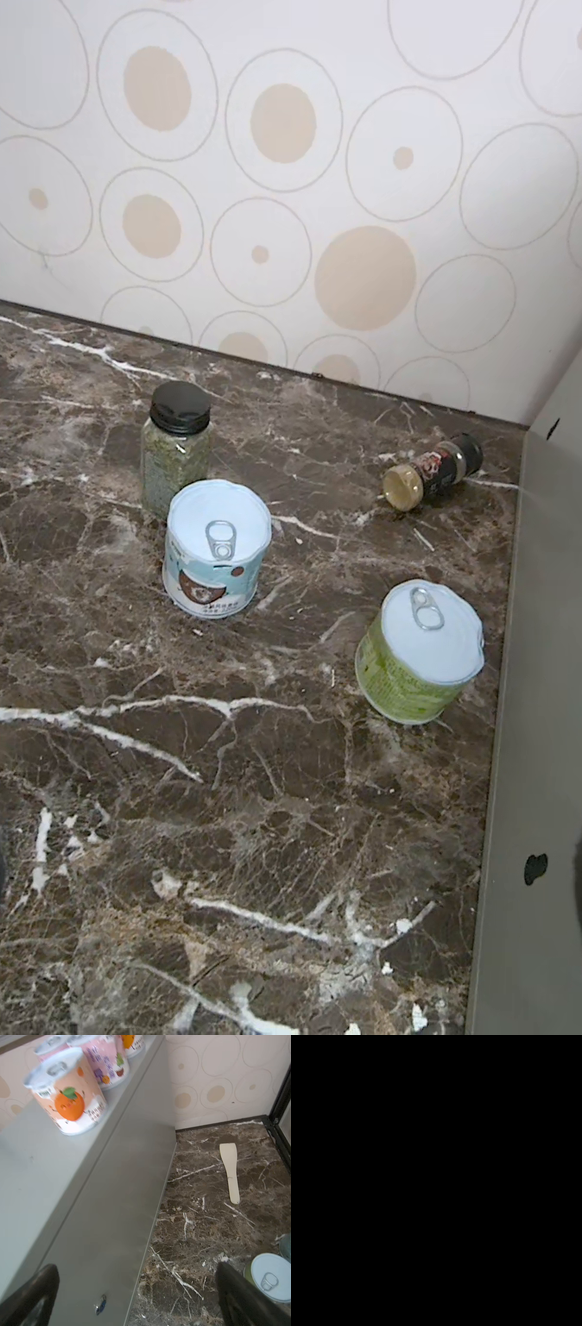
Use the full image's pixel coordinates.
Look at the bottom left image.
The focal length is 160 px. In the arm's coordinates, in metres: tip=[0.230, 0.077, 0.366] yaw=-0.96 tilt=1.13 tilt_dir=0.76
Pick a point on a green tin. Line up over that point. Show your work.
Green tin: pixel (274, 1277)
Where the gripper would land: (181, 1298)
Error right in the image ~ 0.179 m
Error up in the image ~ 0.026 m
Image right, in the arm's axes = (cos(yaw), sin(yaw)) = (cos(-0.96), sin(-0.96)) = (0.574, -0.819)
Image up, in the arm's axes = (-sin(yaw), cos(yaw)) = (0.819, 0.574)
Move = error right * image right + error up * image up = 0.179 * (0.574, -0.819) + 0.026 * (0.819, 0.574) = (0.124, -0.132) m
Goal = tip + move = (0.230, 0.077) + (0.124, -0.132) = (0.354, -0.055) m
Distance to move = sqrt(0.124**2 + (-0.132)**2) = 0.181 m
Already lined up (within 0.02 m)? 0.181 >= 0.02, so no
